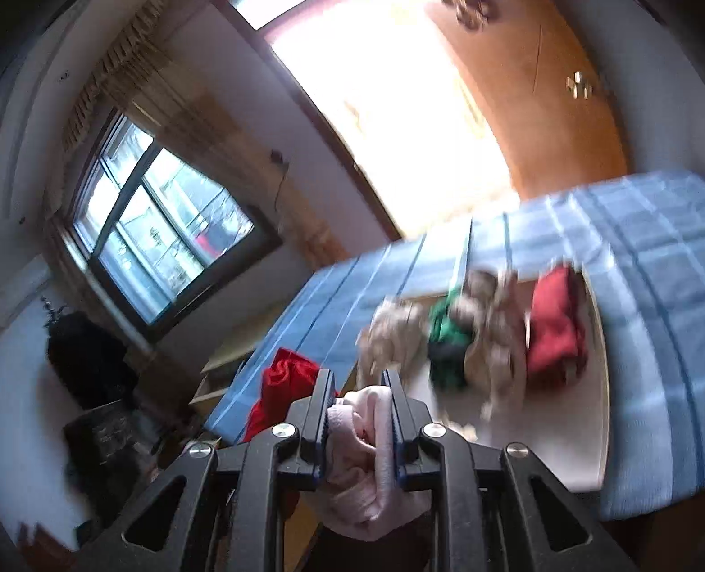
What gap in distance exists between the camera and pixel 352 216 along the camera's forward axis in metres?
1.388

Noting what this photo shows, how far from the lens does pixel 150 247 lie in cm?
173.3

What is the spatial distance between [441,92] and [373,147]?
3.490 feet

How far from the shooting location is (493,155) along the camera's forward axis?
90.82 inches

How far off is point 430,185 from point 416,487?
2.806 meters

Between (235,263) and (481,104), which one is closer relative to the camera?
(481,104)

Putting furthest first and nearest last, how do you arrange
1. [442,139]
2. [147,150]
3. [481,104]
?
[442,139] → [147,150] → [481,104]

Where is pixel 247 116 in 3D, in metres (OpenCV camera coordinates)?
(-0.522, -0.866, 1.136)

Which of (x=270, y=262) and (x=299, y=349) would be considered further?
(x=270, y=262)

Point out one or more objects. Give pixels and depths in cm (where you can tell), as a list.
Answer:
- window (158, 235)
- tray (564, 451): 14.8 cm

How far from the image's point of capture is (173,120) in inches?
40.71

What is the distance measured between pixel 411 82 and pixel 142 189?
246.0 centimetres

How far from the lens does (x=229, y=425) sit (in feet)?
1.484

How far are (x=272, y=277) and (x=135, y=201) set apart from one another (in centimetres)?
128.6

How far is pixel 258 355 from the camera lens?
2.115ft

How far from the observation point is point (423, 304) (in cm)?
41.4

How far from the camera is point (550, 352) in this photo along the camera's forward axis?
7.54 inches

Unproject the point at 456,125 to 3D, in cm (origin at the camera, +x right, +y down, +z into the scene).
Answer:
(100.5, -160.5, 226.5)
